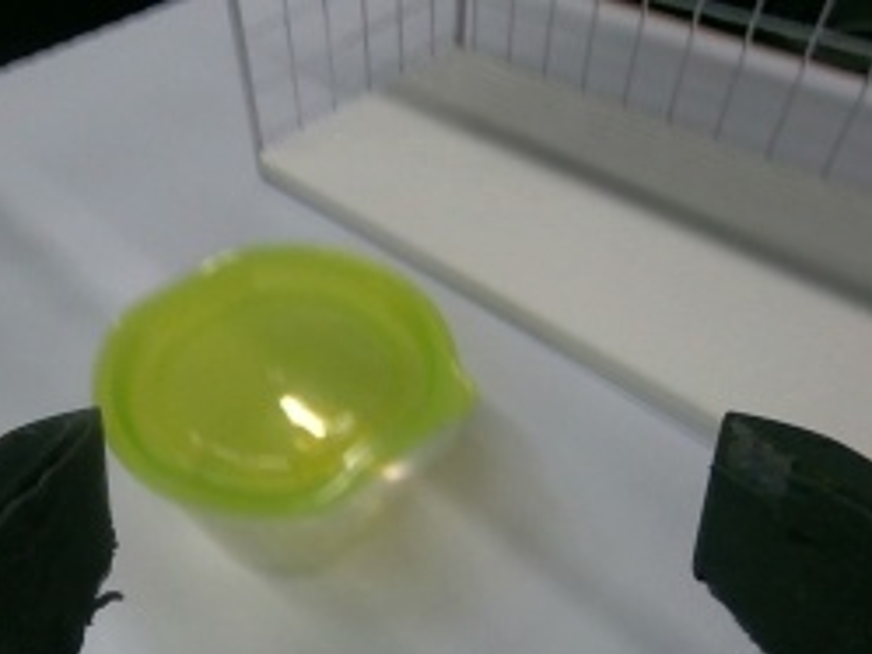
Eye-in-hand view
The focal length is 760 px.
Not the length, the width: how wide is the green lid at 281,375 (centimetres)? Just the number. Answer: 10.1
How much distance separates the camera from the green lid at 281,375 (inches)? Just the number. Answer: 9.2
